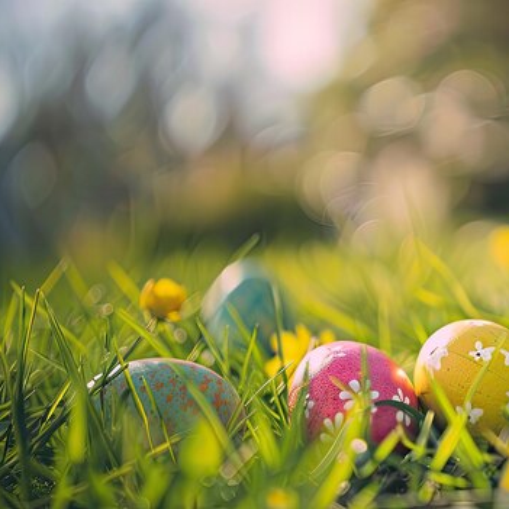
What distance is the teal blue egg @ (x=171, y=396) from the camera at? approx. 47.3 cm
Could you tell me how far apart the yellow easter egg @ (x=482, y=374) and the teal blue egg @ (x=171, y=396) really are? approx. 11.3 cm
Work out how far the yellow easter egg @ (x=482, y=374) is from the camera's viewpoint. approx. 47.2 cm
Give me the range from the camera to the spot at (x=248, y=298). approx. 63.8 cm
Report the point-to-point distance between the spot at (x=321, y=398) and the spot at (x=248, y=298). approx. 17.1 cm
how far is the spot at (x=474, y=337) from the spot at (x=360, y=387) in real life approx. 5.0 cm
distance camera the spot at (x=321, y=398) approx. 47.9 cm
